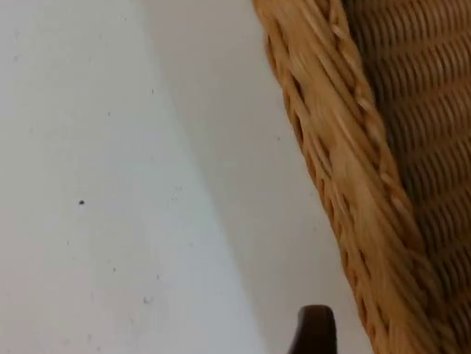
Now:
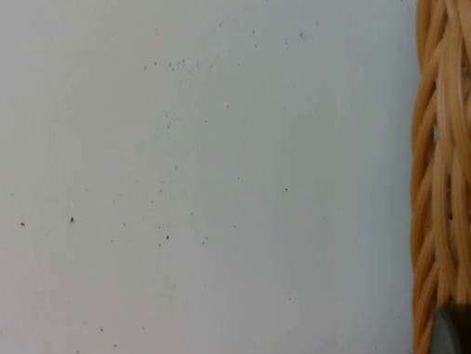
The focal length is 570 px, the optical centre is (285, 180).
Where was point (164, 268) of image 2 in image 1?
out of view
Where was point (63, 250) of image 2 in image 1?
out of view
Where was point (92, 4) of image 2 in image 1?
out of view
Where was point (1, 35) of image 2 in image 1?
out of view
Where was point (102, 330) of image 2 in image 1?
out of view
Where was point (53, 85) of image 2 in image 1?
out of view
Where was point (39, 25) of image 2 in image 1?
out of view
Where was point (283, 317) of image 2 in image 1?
out of view
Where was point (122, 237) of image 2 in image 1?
out of view
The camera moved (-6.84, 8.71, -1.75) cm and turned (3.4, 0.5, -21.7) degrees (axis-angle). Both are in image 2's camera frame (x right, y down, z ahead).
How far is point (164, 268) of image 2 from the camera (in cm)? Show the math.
Same point in image 1: out of view, so can't triangulate
Depth by eye ≈ 20.1 cm
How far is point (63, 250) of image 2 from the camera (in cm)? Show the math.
Same point in image 1: out of view, so can't triangulate
Depth by eye ≈ 18.3 cm
